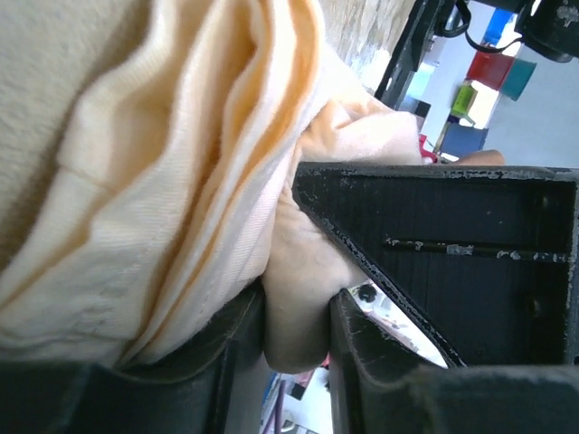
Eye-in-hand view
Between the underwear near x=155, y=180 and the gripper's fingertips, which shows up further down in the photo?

The gripper's fingertips

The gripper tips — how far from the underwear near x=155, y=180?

Around 9.1 cm

